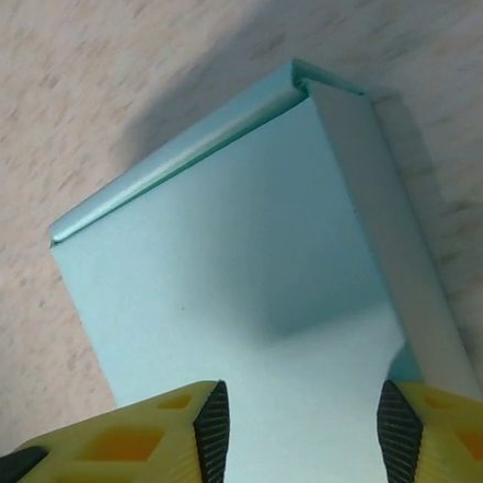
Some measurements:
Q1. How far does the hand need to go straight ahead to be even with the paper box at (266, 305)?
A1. Roughly 19 mm ahead of the tips.

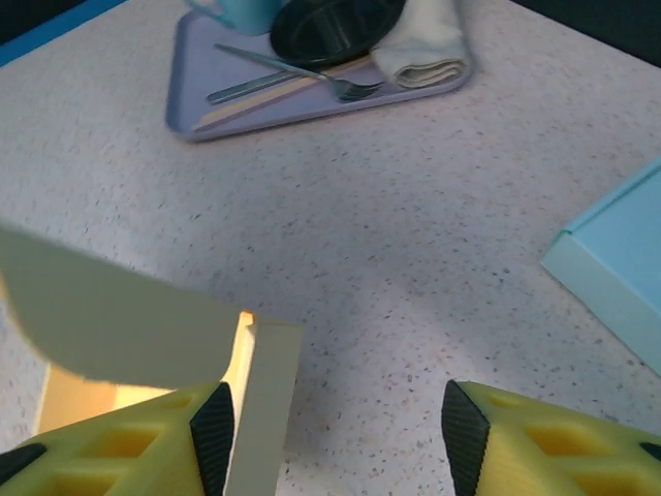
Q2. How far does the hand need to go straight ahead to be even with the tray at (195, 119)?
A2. Roughly 358 mm ahead of the tips.

